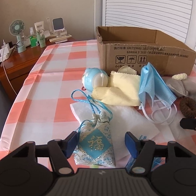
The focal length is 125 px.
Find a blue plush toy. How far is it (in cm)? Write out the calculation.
Pixel: (95, 79)
Edge pixels: (82, 83), (106, 73)
Span in pixels = √((106 − 82)² + (83 − 73)²) = 26 px
True span ≈ 4.6 cm
Distance from the camera = focal length × true span / span in pixels = 125 × 4.6 / 26 = 22.1 cm
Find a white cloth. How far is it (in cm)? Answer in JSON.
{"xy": [128, 119], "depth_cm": 18.5}
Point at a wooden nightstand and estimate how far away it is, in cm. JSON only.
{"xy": [19, 58], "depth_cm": 52.4}
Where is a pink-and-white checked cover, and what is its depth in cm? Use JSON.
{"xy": [69, 62], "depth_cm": 33.2}
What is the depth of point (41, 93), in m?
0.238
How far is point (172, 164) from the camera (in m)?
0.059
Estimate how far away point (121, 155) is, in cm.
14.9
